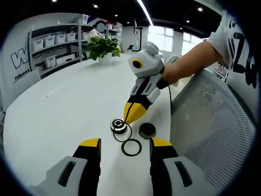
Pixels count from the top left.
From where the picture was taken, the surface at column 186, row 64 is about 21.2 centimetres away.
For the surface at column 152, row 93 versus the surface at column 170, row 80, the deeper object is the surface at column 170, row 80.
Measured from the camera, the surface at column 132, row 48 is 188.4 centimetres away.
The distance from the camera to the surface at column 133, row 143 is 18.9 centimetres.
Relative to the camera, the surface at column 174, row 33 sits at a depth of 323.4 centimetres.
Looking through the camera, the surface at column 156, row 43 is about 388.7 centimetres away.
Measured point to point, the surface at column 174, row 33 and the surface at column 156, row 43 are 130.6 centimetres apart.
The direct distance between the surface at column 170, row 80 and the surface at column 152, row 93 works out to 9.5 centimetres.
